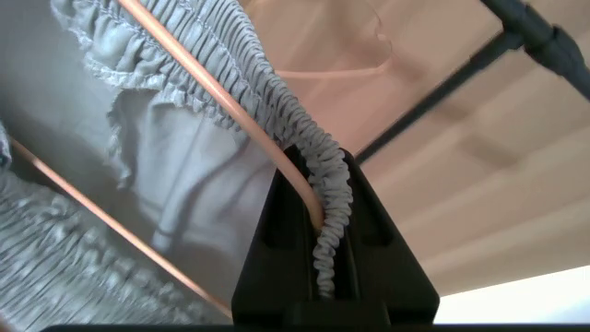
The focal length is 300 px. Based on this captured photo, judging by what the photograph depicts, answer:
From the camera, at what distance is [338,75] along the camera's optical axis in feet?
1.904

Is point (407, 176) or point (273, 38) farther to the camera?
point (407, 176)

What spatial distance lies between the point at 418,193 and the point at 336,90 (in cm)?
41.3

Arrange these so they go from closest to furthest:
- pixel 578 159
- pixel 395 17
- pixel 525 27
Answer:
pixel 525 27, pixel 395 17, pixel 578 159

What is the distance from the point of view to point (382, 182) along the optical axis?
80.9 centimetres

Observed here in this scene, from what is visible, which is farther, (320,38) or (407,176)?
(407,176)

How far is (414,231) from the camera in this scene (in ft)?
3.226

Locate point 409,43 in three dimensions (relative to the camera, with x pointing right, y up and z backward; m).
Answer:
(0.201, 0.212, -0.510)

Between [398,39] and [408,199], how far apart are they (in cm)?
49.7

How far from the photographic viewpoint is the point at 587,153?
647mm

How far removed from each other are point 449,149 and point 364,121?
0.716 feet

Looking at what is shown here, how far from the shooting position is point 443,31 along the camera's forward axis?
0.486m

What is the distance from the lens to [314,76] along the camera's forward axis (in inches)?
23.19

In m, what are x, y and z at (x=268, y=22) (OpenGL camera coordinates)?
(-0.044, 0.255, -0.523)

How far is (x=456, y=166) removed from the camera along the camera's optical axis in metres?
0.728

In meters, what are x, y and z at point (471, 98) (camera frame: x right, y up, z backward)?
(0.350, 0.134, -0.579)

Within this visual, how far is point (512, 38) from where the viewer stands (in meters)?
0.293

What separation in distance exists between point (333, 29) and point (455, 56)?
0.222 metres

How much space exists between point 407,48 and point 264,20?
256 millimetres

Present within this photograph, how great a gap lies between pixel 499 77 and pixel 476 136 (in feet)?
0.496

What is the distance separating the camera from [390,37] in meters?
0.505

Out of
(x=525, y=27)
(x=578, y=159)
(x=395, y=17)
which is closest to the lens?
(x=525, y=27)

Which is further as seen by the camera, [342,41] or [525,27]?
[342,41]
